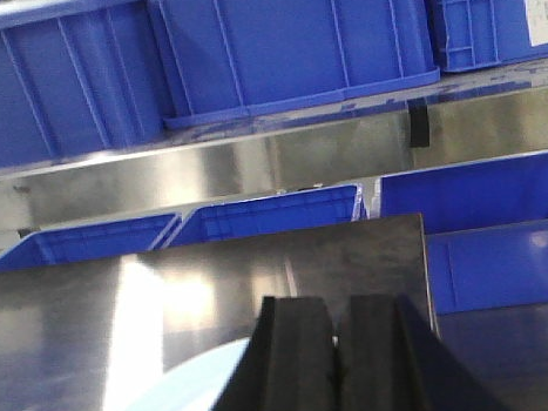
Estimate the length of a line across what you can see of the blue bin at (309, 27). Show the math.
Actual size ≈ 29.8 cm
Edge pixels: (163, 57), (423, 5)
Size in the image = √((423 − 163)² + (57 − 5)²) = 265 px
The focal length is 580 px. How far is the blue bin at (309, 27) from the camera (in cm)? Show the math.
Distance from the camera = focal length × actual size ÷ size in the image = 580 × 29.8 ÷ 265 = 65.2 cm
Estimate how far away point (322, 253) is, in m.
0.530
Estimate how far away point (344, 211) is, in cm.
135.0
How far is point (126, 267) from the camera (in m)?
0.591
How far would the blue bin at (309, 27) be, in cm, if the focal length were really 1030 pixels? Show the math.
Distance from the camera = focal length × actual size ÷ size in the image = 1030 × 29.8 ÷ 265 = 115.8 cm
